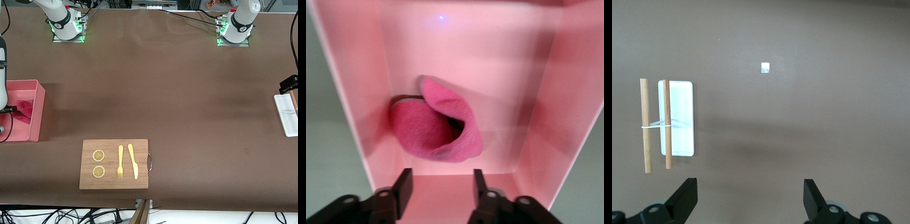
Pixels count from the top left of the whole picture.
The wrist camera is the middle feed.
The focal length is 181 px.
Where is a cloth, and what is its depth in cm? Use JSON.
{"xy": [438, 122], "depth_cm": 24.6}
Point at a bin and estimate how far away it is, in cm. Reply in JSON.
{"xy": [538, 93], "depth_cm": 27.3}
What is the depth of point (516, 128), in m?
0.306
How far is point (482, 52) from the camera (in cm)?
23.8
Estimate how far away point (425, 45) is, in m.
0.229
